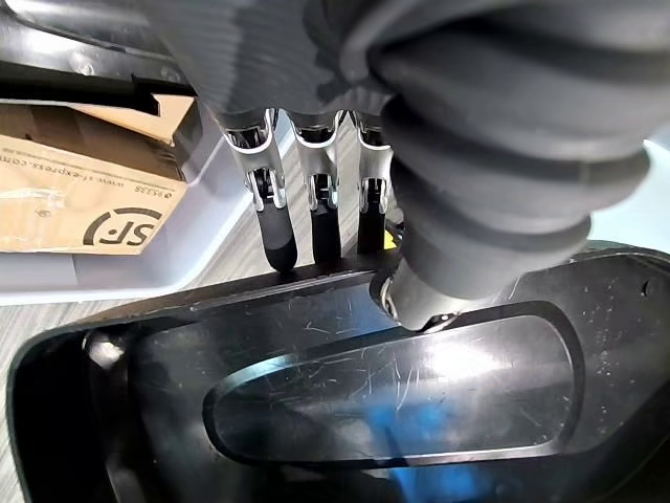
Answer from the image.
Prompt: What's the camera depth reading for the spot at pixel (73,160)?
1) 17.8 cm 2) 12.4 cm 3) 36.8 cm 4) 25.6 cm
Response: 3) 36.8 cm

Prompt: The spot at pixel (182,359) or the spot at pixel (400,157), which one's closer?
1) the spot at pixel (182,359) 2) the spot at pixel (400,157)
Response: 2) the spot at pixel (400,157)

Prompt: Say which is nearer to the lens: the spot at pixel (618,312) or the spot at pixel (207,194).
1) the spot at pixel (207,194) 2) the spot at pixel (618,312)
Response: 2) the spot at pixel (618,312)

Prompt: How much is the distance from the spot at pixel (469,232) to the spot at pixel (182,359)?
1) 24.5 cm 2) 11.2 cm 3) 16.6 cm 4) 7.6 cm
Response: 3) 16.6 cm

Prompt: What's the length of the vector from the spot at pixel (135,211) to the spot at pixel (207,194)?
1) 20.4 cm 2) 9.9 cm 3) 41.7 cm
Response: 2) 9.9 cm

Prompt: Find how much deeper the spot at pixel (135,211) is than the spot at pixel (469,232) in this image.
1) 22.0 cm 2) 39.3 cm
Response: 2) 39.3 cm

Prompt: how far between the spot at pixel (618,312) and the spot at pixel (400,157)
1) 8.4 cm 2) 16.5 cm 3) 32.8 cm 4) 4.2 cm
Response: 2) 16.5 cm

